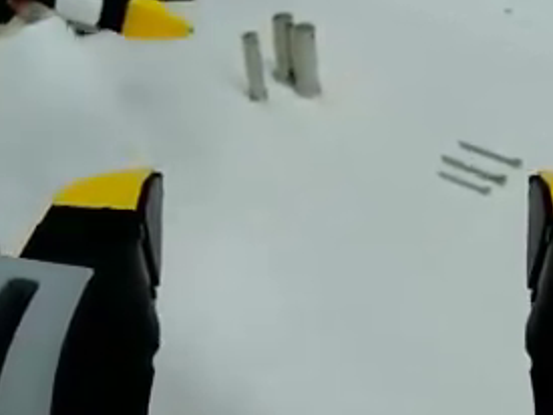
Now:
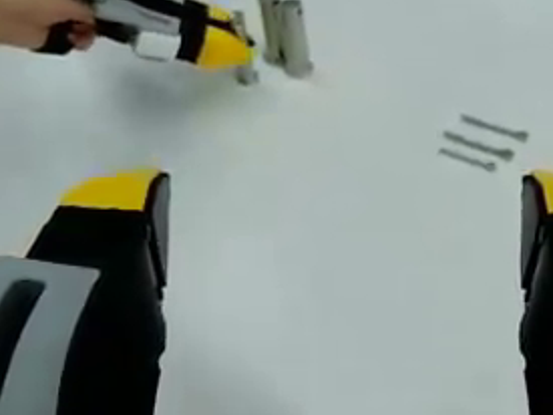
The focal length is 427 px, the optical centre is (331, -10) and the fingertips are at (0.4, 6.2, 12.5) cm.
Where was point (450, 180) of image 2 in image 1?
[448, 203]
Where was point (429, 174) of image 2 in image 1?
[428, 196]
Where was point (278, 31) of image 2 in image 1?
[290, 52]
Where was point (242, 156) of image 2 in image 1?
[247, 168]
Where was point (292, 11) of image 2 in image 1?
[305, 34]
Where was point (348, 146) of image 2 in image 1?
[353, 165]
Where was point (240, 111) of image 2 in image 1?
[248, 126]
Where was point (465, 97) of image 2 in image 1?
[464, 123]
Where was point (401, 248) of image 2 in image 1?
[401, 263]
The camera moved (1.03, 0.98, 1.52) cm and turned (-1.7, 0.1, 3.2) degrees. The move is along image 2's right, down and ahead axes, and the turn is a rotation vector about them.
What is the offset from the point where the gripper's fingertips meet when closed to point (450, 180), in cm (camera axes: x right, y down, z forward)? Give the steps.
Same point in image 1: (448, 203)
Lens distortion: too large to triangulate
Depth ≈ 23.9 cm
Right of the camera ≈ 7.4 cm
Down from the camera ≈ 11.8 cm
From the fingertips = (right, down, depth) - fingertips = (7.4, 11.8, 23.9) - (0.4, 6.2, 12.5) = (7.0, 5.6, 11.4) cm
Between the fingers? no
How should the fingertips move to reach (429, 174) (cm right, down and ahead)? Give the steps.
Same point in image 1: (428, 196)
Lens distortion: too large to triangulate
Depth ≈ 24.6 cm
Right of the camera ≈ 6.1 cm
Down from the camera ≈ 11.5 cm
From the fingertips = (right, down, depth) - fingertips = (6.1, 11.5, 24.6) - (0.4, 6.2, 12.5) = (5.7, 5.3, 12.1) cm
Between the fingers? no
